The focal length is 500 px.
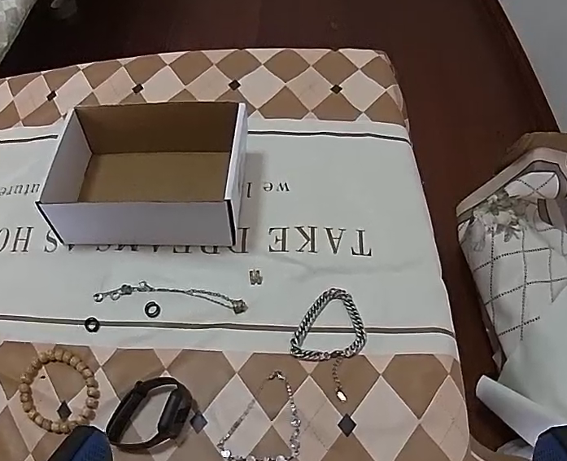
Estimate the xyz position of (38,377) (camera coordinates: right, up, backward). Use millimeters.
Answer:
(-221, -124, -396)

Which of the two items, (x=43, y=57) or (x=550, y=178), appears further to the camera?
(x=43, y=57)

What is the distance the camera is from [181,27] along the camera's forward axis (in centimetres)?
137.6

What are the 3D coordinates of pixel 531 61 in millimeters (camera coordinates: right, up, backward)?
(663, 480, -1200)

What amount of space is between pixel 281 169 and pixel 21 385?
329 mm

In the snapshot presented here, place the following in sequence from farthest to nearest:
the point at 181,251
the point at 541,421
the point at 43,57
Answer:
the point at 43,57 > the point at 541,421 > the point at 181,251

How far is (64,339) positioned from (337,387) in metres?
0.246

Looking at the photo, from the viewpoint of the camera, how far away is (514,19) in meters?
1.286

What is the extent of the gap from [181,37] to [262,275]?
111.7 cm

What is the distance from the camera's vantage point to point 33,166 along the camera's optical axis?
523mm

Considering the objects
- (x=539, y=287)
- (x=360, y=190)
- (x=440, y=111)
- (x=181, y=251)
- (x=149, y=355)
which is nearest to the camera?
(x=149, y=355)

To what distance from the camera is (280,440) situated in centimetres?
37.4

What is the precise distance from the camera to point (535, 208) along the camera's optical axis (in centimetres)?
82.9

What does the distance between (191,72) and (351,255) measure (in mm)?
314

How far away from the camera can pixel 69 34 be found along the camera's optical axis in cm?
138.1

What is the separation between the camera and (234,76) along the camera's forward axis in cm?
59.5

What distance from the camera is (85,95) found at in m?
0.583

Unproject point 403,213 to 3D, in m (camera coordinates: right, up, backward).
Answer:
(0.118, 0.018, -0.491)

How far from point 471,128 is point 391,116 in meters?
0.725

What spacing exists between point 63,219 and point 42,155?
14.8 centimetres

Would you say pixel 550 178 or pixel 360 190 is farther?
pixel 550 178

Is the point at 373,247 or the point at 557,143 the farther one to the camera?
the point at 557,143

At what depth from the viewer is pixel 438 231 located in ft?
3.316
